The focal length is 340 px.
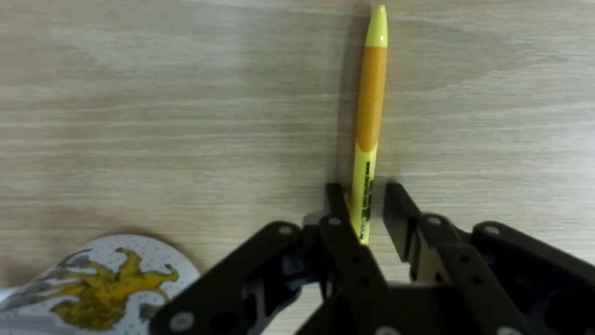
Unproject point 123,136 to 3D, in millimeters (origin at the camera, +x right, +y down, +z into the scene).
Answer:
(-81, -15, 158)

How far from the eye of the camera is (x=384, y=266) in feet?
0.602

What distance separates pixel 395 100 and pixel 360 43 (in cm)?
2.9

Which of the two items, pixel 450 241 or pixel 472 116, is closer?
pixel 450 241

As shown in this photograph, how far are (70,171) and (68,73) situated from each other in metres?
0.046

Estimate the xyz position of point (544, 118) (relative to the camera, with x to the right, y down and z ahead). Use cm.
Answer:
(11.2, -2.3, 15.7)

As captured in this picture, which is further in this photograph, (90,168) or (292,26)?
(90,168)

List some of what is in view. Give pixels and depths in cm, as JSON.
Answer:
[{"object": "slender yellow-orange pen", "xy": [371, 116], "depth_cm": 14.8}]

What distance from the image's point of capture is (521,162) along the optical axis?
0.537 feet

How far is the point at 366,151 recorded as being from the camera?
0.153m

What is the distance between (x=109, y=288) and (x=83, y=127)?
2.93 inches

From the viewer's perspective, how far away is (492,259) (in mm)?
116

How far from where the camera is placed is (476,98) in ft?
0.502

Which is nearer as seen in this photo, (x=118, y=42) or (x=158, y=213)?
(x=118, y=42)

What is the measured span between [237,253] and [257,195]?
6.2 centimetres

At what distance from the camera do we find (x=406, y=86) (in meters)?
0.151

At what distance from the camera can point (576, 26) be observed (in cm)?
14.3

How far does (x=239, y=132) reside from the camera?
15.7 cm
